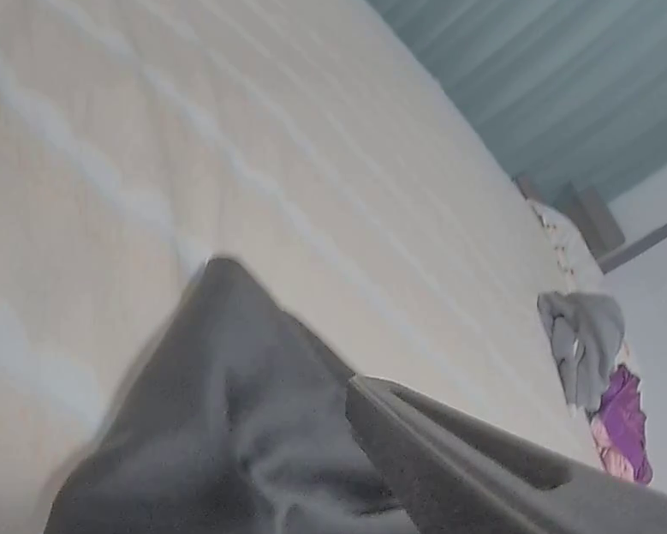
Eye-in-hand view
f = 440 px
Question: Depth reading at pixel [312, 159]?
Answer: 0.31 m.

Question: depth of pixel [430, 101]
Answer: 0.93 m.

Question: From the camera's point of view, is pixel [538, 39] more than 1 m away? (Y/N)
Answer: Y.

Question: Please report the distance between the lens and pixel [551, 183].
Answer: 1.94 m.

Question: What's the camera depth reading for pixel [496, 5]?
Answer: 1.43 m.

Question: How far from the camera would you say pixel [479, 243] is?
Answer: 0.63 m.

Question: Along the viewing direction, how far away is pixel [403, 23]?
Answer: 1.47 m.

